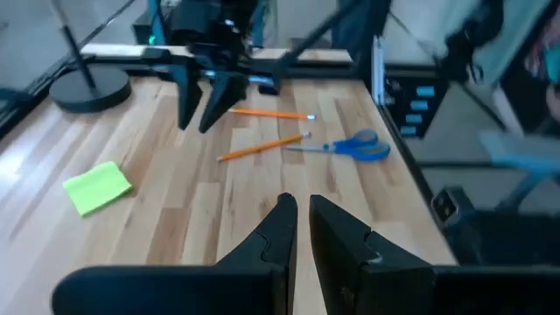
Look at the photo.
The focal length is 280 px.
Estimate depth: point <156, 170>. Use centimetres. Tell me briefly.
Point <156, 170> lies at roughly 47.2 centimetres from the camera.
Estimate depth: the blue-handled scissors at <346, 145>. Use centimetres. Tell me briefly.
The blue-handled scissors at <346, 145> lies at roughly 52.9 centimetres from the camera.
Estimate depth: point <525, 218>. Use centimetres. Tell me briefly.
Point <525, 218> lies at roughly 39.9 centimetres from the camera.
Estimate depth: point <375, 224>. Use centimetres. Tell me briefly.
Point <375, 224> lies at roughly 41.5 centimetres from the camera.
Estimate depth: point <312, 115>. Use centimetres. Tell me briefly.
Point <312, 115> lies at roughly 61.3 centimetres from the camera.
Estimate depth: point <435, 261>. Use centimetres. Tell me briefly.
Point <435, 261> lies at roughly 37.7 centimetres from the camera.
